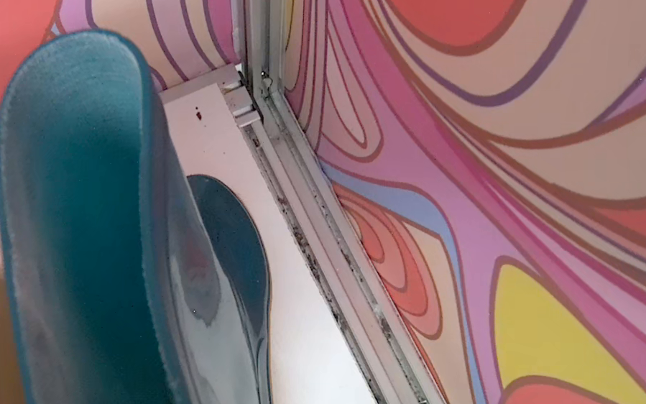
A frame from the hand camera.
Q: Tell me if the frame rail @ [362, 300] is nearer to the camera than 90 cm. Write 1 for yes and 0 for no.
A: 1
Q: Tell me if the point at [394, 158] is nearer to the camera than 15 cm. Write 1 for yes and 0 for no.
A: 0
Q: Tell me if the point at [165, 8] is nearer to the camera than 20 cm. Write 1 for yes and 0 for no.
A: 0
Q: Tell me if the point at [40, 387] is nearer to the camera than 6 cm. Write 1 for yes and 0 for no.
A: 0
Q: Tell me if the point at [235, 175] is nearer to the camera than 21 cm. Write 1 for yes and 0 for no.
A: 0
Q: Tell me if the point at [529, 261] is nearer to the camera than 55 cm. Write 1 for yes and 0 for no.
A: 1
Q: How far is the point at [543, 216] from me, looking through this camera? Report lengths in centimeters.
A: 22.6
